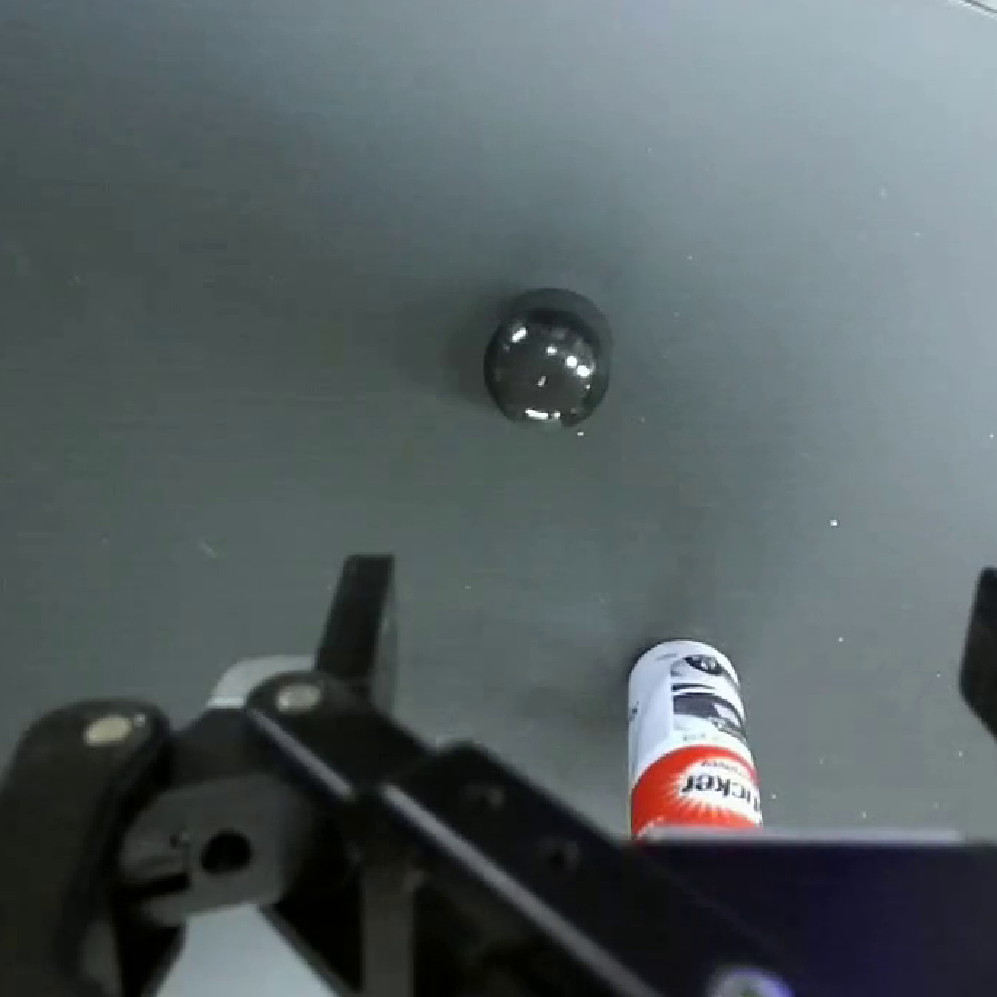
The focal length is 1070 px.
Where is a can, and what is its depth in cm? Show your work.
Location: (692, 737)
Opposite edges: (629, 740), (745, 732)
Span in the image = sqrt((745 - 629)**2 + (740 - 732)**2) = 116 px
Actual span ~ 4.9 cm
Depth = focal length * actual span / span in the image = 1070 * 4.9 / 116 = 45.2 cm
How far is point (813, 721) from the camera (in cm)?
52.2
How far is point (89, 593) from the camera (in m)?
0.543
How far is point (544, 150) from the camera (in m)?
0.438
